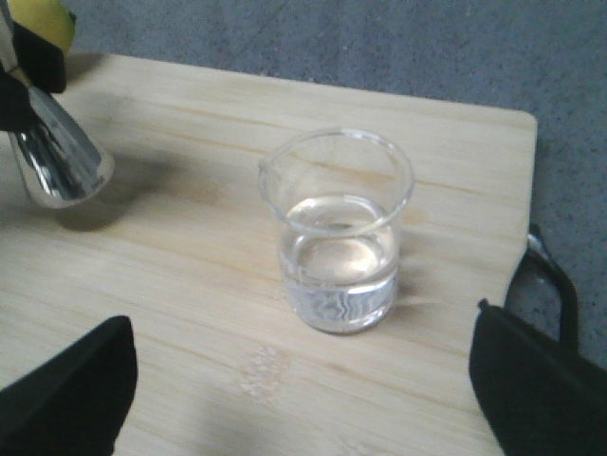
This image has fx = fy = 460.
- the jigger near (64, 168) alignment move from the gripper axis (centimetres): 10.4 to the left, then 2.0 up
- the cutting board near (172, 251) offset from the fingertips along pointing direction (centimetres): 9.3
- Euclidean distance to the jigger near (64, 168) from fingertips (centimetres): 14.5
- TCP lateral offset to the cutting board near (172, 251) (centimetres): 6.0 to the left
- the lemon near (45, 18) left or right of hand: left
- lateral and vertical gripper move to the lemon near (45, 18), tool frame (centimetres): 16.1 to the left, then 8.5 up
